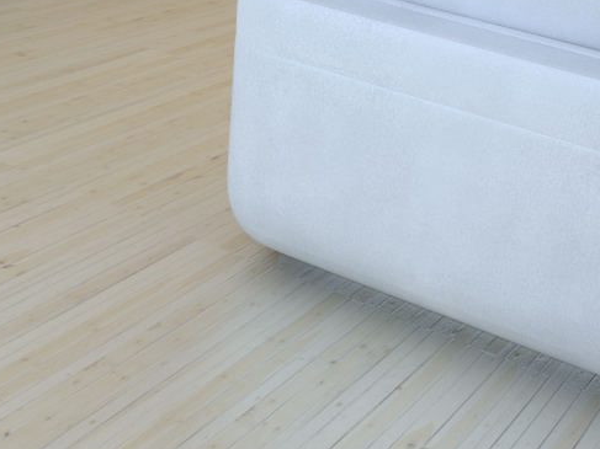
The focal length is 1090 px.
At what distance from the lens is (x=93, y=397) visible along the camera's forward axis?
177 cm

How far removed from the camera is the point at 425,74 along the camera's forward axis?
1797 mm

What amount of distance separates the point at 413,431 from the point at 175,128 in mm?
1318

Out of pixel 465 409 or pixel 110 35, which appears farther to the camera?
pixel 110 35

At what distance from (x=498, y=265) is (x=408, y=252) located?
0.17 meters

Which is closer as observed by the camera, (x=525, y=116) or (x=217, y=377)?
(x=525, y=116)

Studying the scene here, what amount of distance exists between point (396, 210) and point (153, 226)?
624 millimetres

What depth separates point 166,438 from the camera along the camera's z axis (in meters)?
1.69

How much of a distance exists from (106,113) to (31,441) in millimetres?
1361

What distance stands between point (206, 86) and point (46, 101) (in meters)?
0.46

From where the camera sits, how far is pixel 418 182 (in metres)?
1.88

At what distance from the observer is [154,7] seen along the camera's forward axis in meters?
3.81

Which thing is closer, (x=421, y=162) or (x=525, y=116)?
(x=525, y=116)

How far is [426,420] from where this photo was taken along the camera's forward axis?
1782 millimetres

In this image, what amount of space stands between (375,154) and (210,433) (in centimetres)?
56

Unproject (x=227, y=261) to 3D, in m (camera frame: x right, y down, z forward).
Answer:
(-0.14, 0.07, 2.21)

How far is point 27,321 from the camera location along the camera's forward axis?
1.96 metres

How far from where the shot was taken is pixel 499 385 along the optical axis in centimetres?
189

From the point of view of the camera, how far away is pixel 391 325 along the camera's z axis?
2039 millimetres

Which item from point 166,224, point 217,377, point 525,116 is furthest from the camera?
point 166,224

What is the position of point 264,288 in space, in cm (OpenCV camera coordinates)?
(-7, 12, 213)

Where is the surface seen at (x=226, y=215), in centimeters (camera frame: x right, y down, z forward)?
(-16, -2, 240)

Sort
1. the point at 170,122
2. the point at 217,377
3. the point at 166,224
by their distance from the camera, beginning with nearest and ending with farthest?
the point at 217,377, the point at 166,224, the point at 170,122
